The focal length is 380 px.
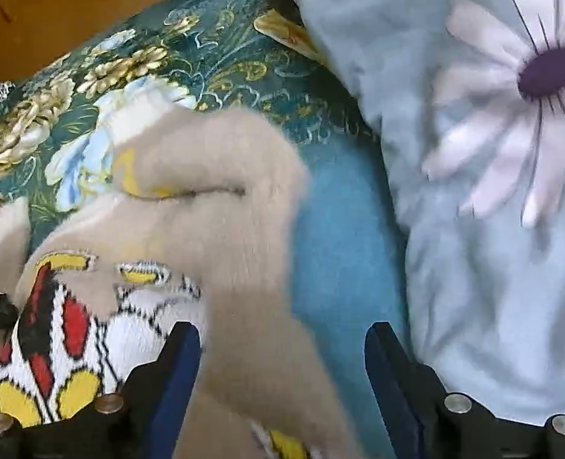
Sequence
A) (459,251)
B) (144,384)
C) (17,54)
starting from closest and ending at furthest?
(144,384) < (459,251) < (17,54)

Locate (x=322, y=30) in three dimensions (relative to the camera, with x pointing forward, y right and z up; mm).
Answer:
(246, 29, 143)

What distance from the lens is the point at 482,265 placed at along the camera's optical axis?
17.1cm

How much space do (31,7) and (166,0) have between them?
0.850 feet

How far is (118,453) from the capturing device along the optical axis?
62 millimetres

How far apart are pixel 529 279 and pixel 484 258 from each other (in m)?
0.027

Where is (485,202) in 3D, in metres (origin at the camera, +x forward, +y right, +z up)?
(0.175, 0.104, 0.014)

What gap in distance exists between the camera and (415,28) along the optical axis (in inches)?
7.53

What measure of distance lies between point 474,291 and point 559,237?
0.052 m

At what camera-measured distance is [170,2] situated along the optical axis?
570 mm

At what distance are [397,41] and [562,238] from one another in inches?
5.84

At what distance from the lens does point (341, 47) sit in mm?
240

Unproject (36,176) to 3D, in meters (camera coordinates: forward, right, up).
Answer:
(0.403, -0.307, 0.068)

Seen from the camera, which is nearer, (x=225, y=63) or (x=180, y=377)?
(x=180, y=377)

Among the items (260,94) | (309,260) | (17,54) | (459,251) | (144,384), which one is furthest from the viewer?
(17,54)

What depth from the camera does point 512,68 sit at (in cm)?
14.3

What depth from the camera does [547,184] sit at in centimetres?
14.7

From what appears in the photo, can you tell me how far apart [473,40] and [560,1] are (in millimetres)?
53

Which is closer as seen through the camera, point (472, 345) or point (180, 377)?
point (180, 377)

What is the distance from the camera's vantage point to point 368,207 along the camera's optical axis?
279 millimetres

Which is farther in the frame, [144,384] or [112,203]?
[112,203]

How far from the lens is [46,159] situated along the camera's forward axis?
0.413m

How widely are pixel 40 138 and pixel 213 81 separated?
265 mm
